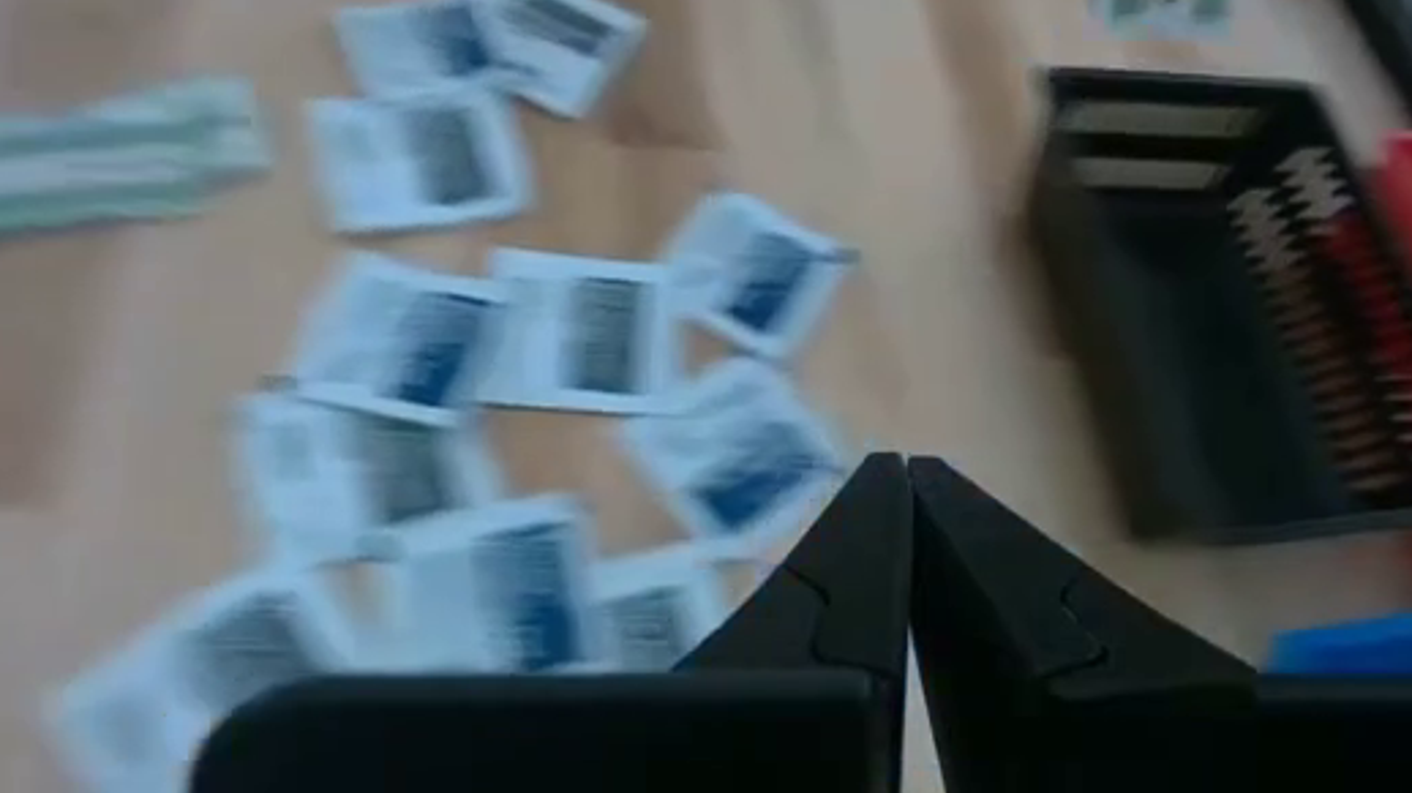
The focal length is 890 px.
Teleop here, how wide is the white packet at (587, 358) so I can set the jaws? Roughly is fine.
around 5 cm
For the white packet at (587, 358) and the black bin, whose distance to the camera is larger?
the black bin
